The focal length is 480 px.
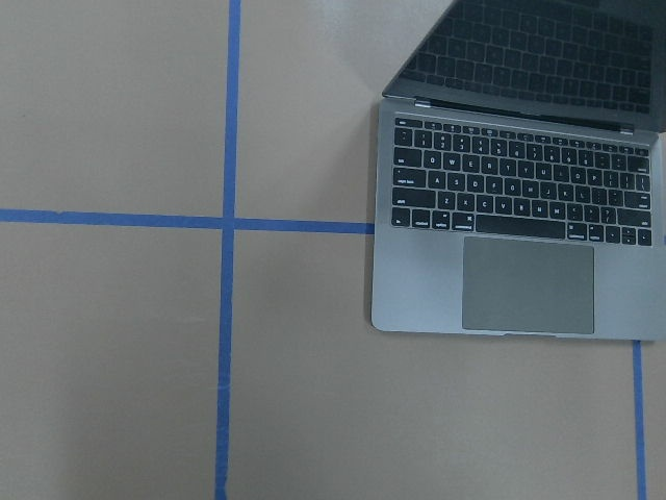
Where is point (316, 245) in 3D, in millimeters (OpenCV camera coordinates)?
(-14, -6, 429)

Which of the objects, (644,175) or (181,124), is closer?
(181,124)

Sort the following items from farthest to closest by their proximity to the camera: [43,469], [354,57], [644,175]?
[644,175], [354,57], [43,469]

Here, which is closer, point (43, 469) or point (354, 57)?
point (43, 469)

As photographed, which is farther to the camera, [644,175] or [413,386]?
[644,175]

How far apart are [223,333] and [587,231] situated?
36.0 centimetres

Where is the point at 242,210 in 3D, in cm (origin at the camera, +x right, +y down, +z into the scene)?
(-7.8, -3.6, 41.9)

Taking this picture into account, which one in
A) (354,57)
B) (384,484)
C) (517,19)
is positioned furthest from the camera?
(354,57)

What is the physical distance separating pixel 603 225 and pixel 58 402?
51.4 centimetres

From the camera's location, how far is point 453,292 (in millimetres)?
442

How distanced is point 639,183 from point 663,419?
0.778 feet

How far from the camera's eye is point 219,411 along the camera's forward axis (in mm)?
401

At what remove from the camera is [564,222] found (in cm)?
46.9

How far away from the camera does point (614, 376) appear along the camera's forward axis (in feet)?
1.55

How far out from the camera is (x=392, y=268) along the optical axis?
17.09 inches

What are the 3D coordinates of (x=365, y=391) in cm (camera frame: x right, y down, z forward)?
(2.9, 12.2, 42.5)

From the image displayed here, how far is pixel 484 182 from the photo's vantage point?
0.46 m

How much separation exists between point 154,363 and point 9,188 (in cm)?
18.2

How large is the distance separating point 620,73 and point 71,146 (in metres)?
0.44

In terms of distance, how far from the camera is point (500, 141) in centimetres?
46.4

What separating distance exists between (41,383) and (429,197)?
360 millimetres

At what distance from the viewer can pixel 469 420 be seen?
441 millimetres

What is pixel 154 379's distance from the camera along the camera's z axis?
0.39 metres
